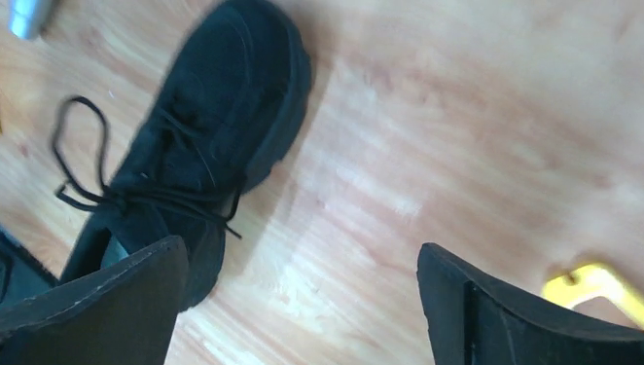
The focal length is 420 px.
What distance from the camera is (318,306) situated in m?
0.332

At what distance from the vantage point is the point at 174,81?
27.5cm

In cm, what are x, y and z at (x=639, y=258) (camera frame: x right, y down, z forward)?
(18.2, 4.4, 23.7)

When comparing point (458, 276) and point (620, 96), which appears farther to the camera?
point (620, 96)

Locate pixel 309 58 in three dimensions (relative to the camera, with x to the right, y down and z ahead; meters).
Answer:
(-0.009, -0.089, 0.306)

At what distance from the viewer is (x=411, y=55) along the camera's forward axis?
276mm

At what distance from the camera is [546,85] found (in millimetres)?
246

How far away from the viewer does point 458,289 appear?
4.00 inches

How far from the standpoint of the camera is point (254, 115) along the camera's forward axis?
271 millimetres

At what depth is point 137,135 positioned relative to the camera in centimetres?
29.3

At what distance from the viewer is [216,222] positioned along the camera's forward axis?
30.9 cm

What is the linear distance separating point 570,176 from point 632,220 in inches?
1.59

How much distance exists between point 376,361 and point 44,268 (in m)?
0.421

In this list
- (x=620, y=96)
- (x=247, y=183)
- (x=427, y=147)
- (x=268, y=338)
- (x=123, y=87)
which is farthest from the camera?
(x=123, y=87)

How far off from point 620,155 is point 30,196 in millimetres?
563

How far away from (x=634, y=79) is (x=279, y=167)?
23.1cm

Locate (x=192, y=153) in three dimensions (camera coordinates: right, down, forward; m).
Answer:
(-0.083, -0.019, 0.268)

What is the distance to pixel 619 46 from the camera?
0.751ft

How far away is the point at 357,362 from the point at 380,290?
6.6 cm

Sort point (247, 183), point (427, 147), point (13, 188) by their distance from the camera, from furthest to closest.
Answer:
point (13, 188) → point (247, 183) → point (427, 147)

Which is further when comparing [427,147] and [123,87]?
[123,87]

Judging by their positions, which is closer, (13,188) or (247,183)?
(247,183)

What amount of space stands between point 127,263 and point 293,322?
0.813 feet
